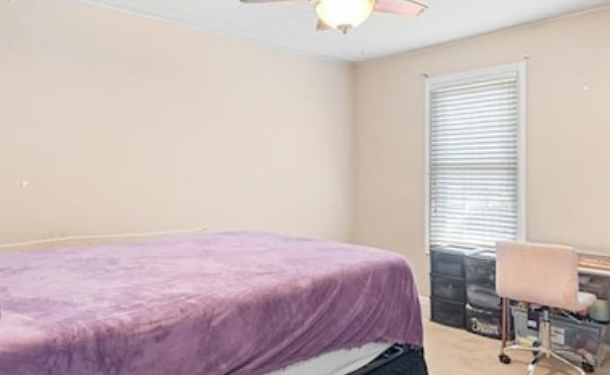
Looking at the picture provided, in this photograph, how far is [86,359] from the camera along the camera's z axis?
56.6 inches

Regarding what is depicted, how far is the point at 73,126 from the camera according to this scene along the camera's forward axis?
3.39 m

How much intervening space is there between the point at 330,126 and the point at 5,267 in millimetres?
3467

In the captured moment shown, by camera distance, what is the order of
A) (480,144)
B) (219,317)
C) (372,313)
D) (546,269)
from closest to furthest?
(219,317), (372,313), (546,269), (480,144)

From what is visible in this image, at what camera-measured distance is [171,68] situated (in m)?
3.89

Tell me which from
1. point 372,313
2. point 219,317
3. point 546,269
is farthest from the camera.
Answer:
point 546,269

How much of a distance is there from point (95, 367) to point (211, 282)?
0.67 m

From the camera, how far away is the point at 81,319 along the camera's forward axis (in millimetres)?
1544

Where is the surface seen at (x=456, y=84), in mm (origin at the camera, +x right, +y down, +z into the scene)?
(1381, -940, 4505)

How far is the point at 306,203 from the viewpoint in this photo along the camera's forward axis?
16.3 ft

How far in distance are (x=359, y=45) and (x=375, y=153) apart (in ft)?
3.80

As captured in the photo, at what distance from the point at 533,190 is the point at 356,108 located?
6.86 ft

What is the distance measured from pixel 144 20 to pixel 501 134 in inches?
121

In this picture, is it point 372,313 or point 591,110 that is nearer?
point 372,313

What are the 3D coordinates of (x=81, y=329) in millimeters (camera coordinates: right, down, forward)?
(-687, 435, 1482)

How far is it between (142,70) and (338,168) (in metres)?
2.33

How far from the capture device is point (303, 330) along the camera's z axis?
6.75ft

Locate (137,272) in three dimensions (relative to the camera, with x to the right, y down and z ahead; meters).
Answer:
(-0.79, 0.40, 2.28)

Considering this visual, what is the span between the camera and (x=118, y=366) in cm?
150

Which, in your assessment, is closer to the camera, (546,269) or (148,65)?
(546,269)

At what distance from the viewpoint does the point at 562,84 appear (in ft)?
12.6

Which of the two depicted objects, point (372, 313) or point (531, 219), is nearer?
point (372, 313)

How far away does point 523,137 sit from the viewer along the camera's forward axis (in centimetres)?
406
